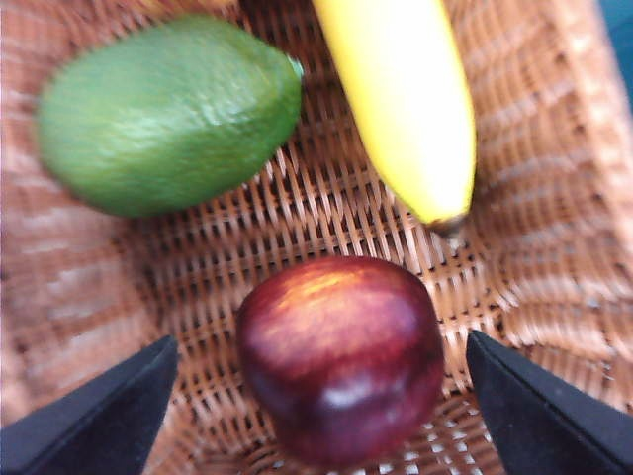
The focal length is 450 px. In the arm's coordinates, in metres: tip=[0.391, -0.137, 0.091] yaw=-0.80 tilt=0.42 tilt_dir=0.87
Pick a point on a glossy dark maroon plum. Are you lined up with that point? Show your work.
Glossy dark maroon plum: at (341, 359)
Where the gripper would land: (327, 345)
Error right in the image ≈ 0.004 m
Error up in the image ≈ -0.003 m
Image right, in the arm's axes = (cos(yaw), sin(yaw)) = (cos(-0.80), sin(-0.80)) = (0.697, -0.717)
Image up, in the arm's axes = (-sin(yaw), cos(yaw)) = (0.717, 0.697)
Move = error right × image right + error up × image up = 0.004 × (0.697, -0.717) + (-0.003) × (0.717, 0.697) = (0.001, -0.005) m
Target = tip + move = (0.391, -0.137) + (0.001, -0.005) = (0.392, -0.142) m
Length of the move = √(0.001² + (-0.005)²) = 0.005 m
Lined up (within 0.02 m)? 0.005 < 0.02, so yes
